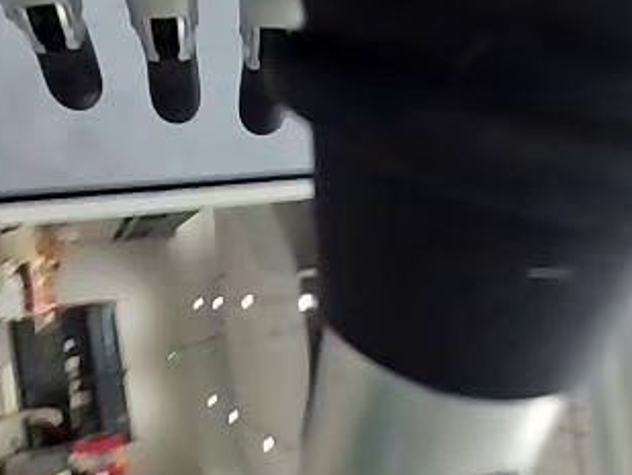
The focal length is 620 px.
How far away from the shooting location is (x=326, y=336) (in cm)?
10.9

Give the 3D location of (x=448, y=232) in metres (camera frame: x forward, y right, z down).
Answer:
(0.086, 0.018, -0.001)

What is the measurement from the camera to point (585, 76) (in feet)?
0.23

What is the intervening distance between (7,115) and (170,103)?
0.20 metres

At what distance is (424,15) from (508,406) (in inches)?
2.87

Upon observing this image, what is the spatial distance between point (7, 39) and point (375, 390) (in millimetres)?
314

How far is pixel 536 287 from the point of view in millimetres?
89

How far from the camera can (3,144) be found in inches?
12.44

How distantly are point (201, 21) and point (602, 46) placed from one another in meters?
0.34

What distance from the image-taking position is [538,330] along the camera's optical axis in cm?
9.3

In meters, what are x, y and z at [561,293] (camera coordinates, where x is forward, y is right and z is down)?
(0.090, 0.034, 0.008)

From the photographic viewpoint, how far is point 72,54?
149 millimetres

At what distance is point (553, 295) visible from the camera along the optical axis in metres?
0.09

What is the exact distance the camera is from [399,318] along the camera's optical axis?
9.7 cm

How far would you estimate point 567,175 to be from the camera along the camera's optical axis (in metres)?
0.07

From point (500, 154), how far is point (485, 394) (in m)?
0.04

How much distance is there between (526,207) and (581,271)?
1.5cm

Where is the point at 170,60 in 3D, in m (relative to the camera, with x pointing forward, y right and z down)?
(0.155, -0.038, -0.045)
